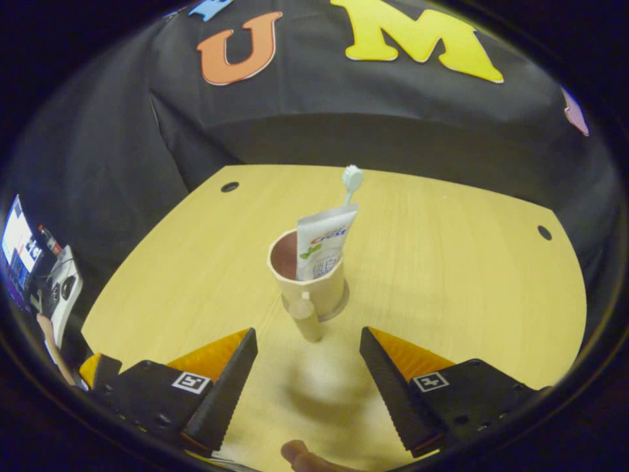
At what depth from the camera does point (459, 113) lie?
0.257 m

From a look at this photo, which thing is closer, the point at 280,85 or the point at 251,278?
the point at 251,278

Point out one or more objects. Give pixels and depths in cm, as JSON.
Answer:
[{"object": "desktop", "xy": [446, 261], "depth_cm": 25.4}]

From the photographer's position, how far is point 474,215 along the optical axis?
303mm

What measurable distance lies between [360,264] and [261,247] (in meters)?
0.156

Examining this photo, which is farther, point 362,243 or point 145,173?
point 145,173

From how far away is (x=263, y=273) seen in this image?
0.944 feet

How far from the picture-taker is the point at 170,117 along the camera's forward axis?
43.2 centimetres

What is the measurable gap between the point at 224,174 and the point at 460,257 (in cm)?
64.2

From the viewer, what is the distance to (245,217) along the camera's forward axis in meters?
0.392

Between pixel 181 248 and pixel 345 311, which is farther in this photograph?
pixel 181 248

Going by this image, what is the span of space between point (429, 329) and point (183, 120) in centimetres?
77.7

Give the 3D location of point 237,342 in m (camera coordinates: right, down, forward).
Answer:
(-0.050, 0.079, 0.114)

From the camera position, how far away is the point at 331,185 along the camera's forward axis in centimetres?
42.7

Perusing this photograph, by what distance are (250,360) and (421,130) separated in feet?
1.566

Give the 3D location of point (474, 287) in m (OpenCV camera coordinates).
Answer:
(0.219, 0.077, 0.215)

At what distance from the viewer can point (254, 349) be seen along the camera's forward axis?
128mm

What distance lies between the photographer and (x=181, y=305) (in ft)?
0.855
